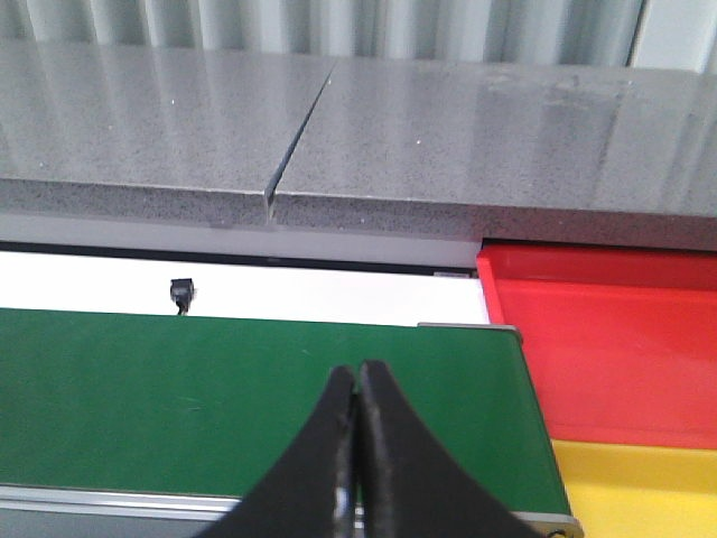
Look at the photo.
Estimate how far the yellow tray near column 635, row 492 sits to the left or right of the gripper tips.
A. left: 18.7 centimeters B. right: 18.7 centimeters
B

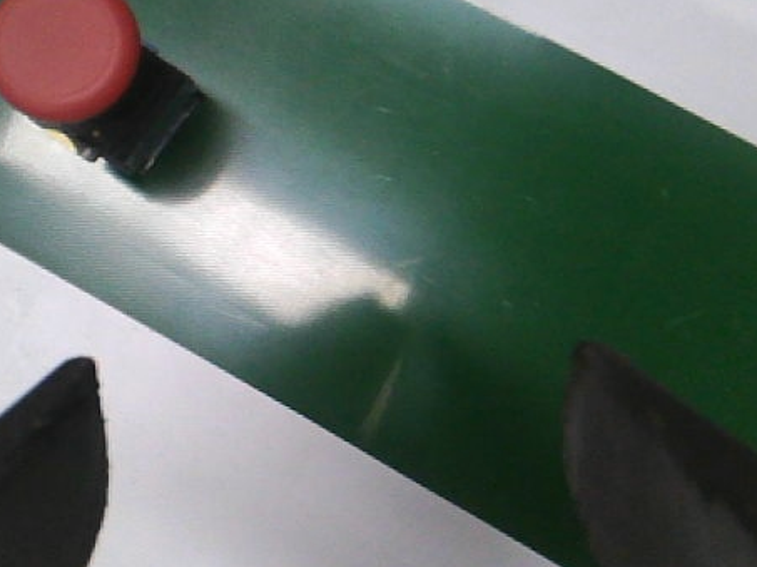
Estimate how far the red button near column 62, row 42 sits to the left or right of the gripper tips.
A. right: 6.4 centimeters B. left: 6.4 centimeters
B

